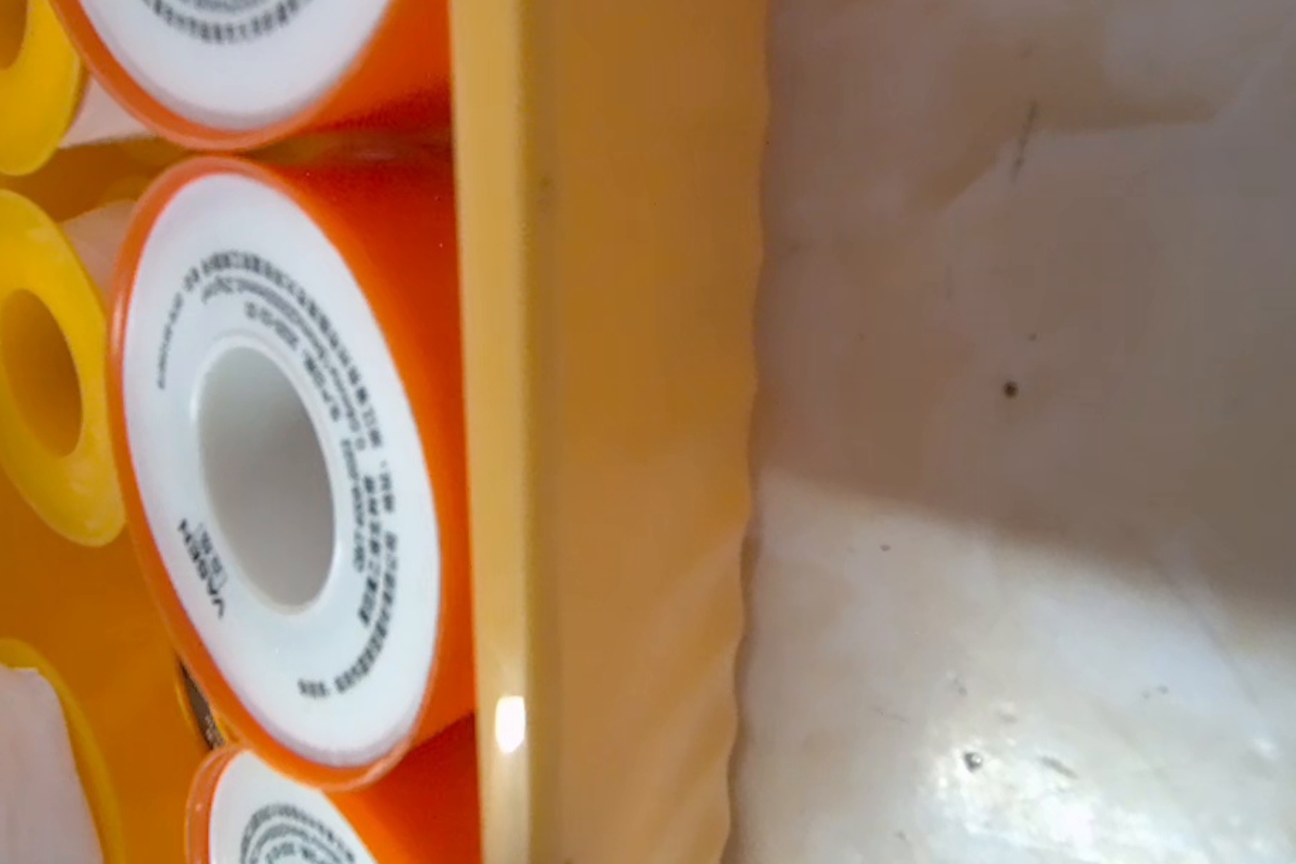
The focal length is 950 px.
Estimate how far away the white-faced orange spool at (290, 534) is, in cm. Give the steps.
Actual size ≈ 7.0 cm
Edges: (276, 170), (300, 780)
Size in pixels = √((300 - 276)² + (780 - 170)²) = 610 px
Distance = focal length · actual size / size in pixels = 950 · 7.0 / 610 = 10.9 cm
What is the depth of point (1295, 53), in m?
0.09
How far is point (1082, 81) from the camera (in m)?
0.10
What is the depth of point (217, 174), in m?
0.11
